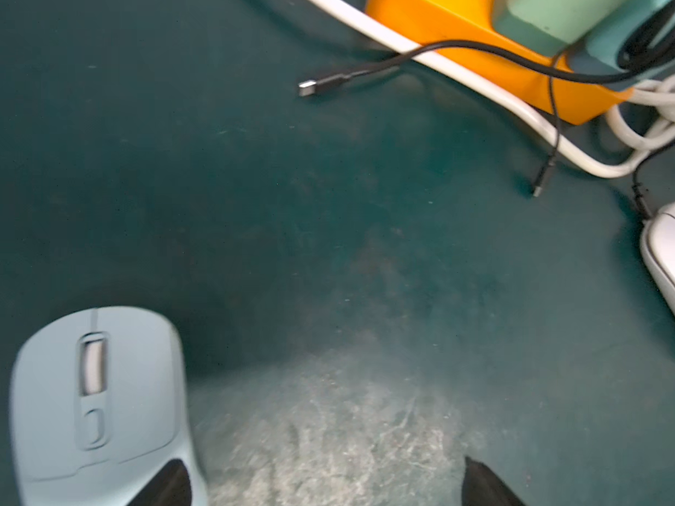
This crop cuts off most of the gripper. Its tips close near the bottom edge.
how far from the light blue mouse located at (x=100, y=412) are the gripper tips right now
=> About 0.086 meters
